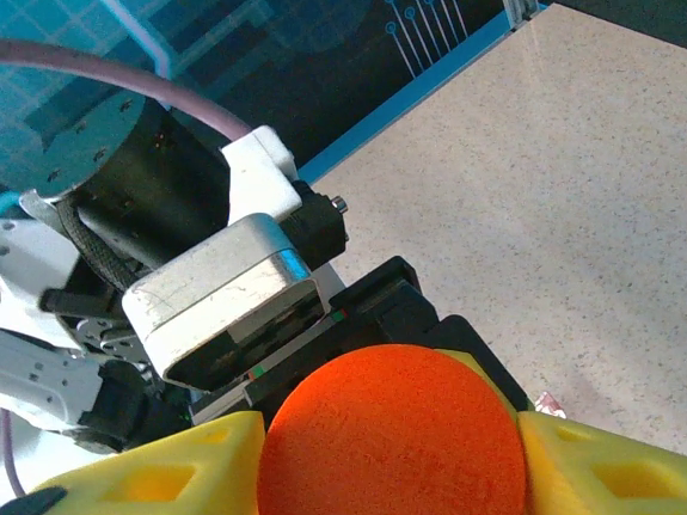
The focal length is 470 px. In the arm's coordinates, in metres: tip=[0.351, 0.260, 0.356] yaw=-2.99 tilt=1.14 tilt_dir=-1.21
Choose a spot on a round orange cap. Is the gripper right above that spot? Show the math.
Round orange cap: pixel (393, 451)
Going straight down, the gripper lands at: (391, 436)
Gap right in the picture ≈ 0.004 m
Gap up in the picture ≈ -0.006 m
Picture right, in the arm's axes = (cos(yaw), sin(yaw)) = (cos(-2.99), sin(-2.99)) = (-0.989, -0.151)
Picture up, in the arm's axes = (-sin(yaw), cos(yaw)) = (0.151, -0.989)
Move = gap right * picture right + gap up * picture up = 0.004 * (-0.989, -0.151) + (-0.006) * (0.151, -0.989) = (-0.005, 0.005) m
New position = tip + move = (0.351, 0.260) + (-0.005, 0.005) = (0.346, 0.265) m
Length of the move = sqrt((-0.005)^2 + 0.005^2) = 0.007 m
Lined up (within 0.02 m)? 0.007 < 0.02, so yes
